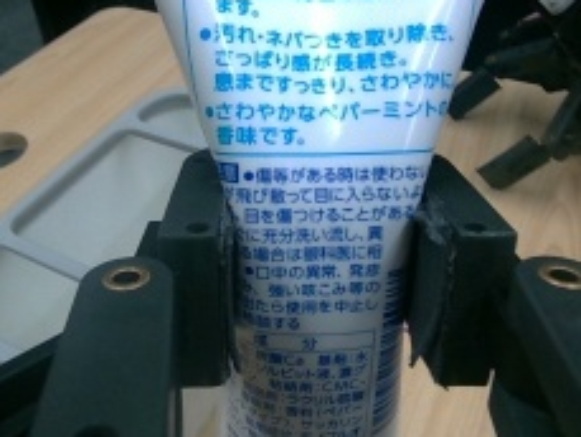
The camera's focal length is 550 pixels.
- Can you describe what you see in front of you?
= A white tube with blue Japanese text stands out in the middle, between two black gripper fingers. Behind it is a light wooden-looking table with a grey tray-like item on the left. Some black mechanical-looking parts are visible at the upper right.
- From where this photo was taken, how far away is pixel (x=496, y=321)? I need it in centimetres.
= 8.1
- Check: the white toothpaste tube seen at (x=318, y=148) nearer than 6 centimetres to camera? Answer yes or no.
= No.
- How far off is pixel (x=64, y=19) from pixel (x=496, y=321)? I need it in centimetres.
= 165.9
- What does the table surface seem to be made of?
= The table surface looks like light-coloured wood or a wood-effect laminate.
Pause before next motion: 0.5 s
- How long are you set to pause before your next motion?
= I am set to pause for 0.5 seconds before my next motion.
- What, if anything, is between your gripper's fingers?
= A white tube with blue Japanese printing, which looks like toothpaste, is between my gripper's fingers.
